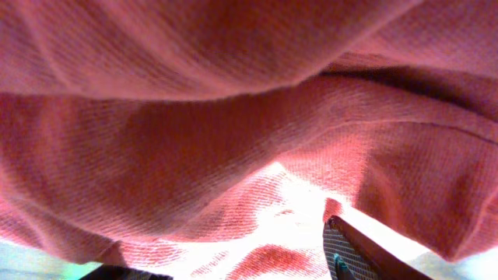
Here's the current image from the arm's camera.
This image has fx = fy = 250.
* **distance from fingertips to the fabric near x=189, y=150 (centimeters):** 4.9
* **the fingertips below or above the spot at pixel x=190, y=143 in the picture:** below
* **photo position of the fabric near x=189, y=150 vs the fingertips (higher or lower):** higher
